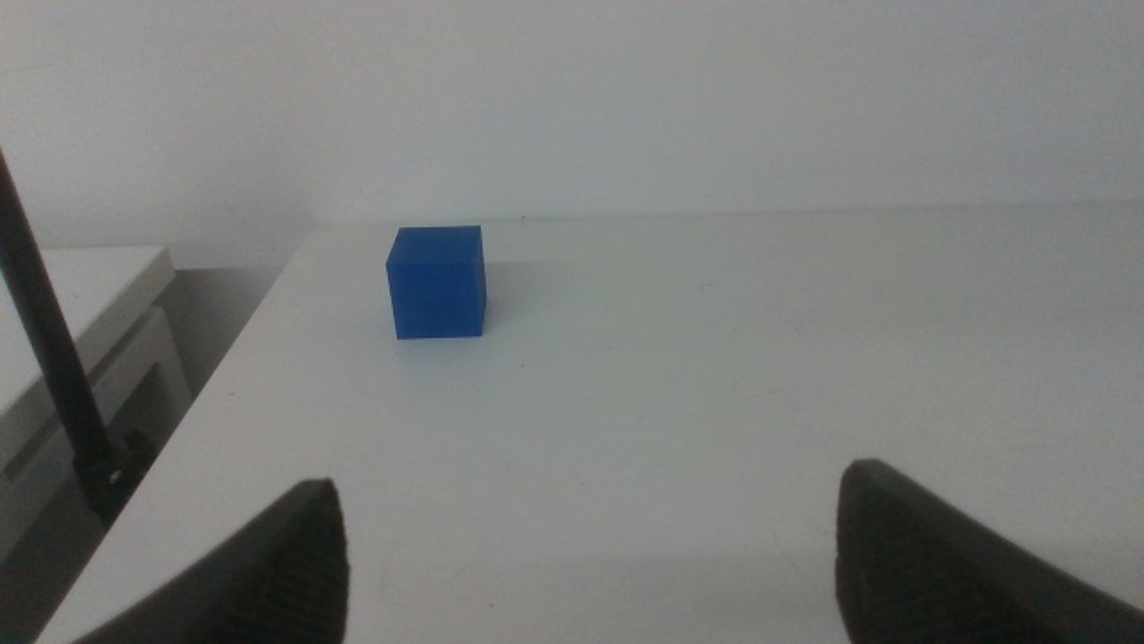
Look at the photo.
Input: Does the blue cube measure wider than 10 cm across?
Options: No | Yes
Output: No
